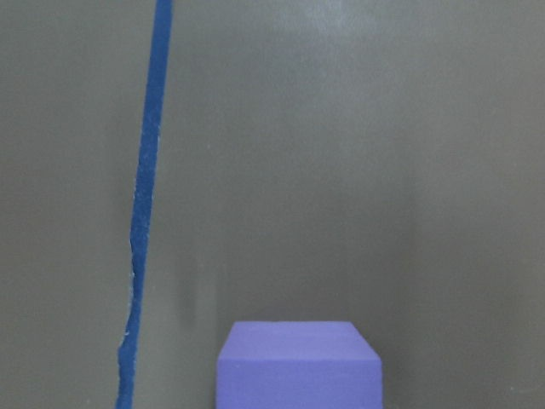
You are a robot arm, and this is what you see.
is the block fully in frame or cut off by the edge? cut off by the bottom edge
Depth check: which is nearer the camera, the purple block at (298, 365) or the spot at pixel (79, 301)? purple block at (298, 365)
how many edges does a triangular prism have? nine edges
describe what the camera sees A purple block sits at the bottom of the frame on a plain grey surface, with a strip of blue tape running down the left side.
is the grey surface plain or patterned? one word plain
